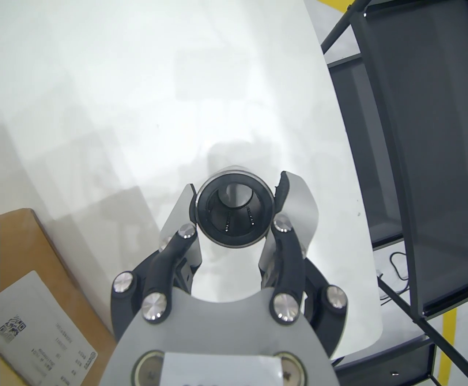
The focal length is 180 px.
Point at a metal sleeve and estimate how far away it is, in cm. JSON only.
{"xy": [234, 215], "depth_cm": 12.8}
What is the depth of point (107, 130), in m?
0.17
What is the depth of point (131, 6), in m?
0.15
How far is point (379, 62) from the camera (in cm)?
32.8
